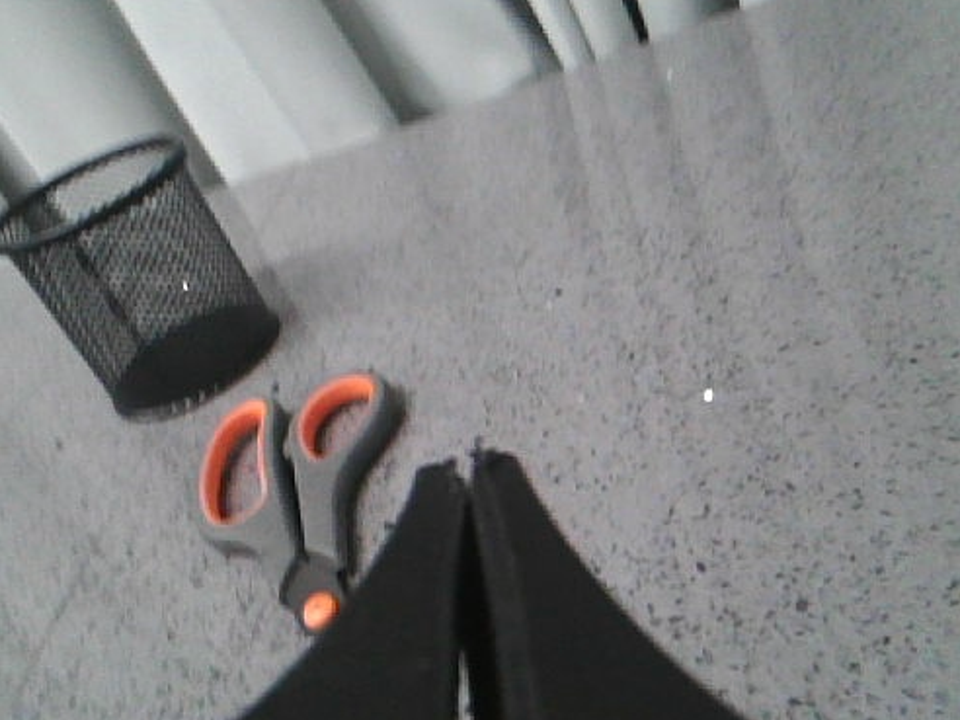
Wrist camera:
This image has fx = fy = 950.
[INFO] the scissors sideways correction: left 55 mm
[INFO] the scissors along-axis offset from fingertips: 163 mm
